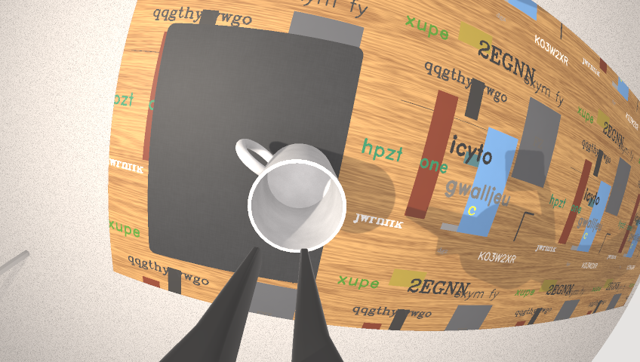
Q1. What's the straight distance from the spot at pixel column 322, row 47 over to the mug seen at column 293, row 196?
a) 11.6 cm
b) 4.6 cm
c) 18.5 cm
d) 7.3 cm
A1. c)

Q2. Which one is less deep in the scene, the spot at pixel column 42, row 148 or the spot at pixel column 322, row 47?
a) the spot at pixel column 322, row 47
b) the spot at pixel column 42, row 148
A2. a)

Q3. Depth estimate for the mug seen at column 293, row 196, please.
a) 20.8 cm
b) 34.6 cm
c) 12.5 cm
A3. b)

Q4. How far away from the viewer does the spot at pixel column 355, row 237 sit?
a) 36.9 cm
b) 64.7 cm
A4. a)

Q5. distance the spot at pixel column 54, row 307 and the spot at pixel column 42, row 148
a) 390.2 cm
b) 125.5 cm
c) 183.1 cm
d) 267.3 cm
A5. b)

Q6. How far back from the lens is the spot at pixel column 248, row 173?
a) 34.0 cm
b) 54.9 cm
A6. a)

